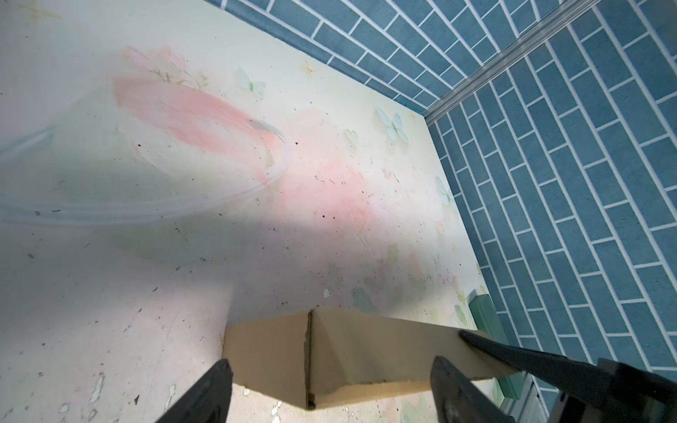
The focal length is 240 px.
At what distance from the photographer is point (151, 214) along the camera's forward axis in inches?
8.47

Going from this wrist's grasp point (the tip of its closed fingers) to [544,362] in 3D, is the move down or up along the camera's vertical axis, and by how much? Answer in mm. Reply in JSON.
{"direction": "down", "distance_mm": 28}

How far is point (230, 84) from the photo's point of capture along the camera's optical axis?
1.037ft

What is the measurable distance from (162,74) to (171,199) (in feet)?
0.464

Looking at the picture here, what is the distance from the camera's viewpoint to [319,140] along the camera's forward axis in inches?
15.51

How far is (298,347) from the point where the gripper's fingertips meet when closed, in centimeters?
3.4

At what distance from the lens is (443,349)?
0.161 metres

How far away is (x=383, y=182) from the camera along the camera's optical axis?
0.478 m

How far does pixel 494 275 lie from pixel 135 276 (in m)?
0.818

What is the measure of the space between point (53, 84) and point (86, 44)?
5.5 centimetres

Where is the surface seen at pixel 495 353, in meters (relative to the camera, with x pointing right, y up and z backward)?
(0.122, -0.083, -0.172)

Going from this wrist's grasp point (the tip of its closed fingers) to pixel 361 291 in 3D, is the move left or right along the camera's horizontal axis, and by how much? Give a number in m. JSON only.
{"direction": "right", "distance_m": 0.048}

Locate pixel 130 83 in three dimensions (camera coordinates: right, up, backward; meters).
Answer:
(-0.200, 0.139, -0.239)

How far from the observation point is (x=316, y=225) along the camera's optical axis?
0.332 m

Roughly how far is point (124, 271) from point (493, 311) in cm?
68.3

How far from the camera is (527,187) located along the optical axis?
62.6 centimetres

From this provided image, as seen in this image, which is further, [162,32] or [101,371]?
[162,32]

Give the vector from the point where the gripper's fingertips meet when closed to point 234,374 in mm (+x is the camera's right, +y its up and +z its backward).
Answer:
(-74, -55, -94)

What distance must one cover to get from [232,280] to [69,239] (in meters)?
0.122

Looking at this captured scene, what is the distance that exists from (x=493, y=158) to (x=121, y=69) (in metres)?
0.811

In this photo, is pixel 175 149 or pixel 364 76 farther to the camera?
pixel 364 76

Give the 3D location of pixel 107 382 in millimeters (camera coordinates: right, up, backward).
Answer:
(-157, -100, -168)

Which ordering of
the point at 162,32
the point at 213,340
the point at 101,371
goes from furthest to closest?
the point at 162,32
the point at 213,340
the point at 101,371

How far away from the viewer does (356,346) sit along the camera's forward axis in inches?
4.55

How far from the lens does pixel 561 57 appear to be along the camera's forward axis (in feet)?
1.869

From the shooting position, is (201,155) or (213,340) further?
(201,155)

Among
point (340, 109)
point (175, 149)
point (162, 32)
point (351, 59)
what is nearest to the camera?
point (175, 149)
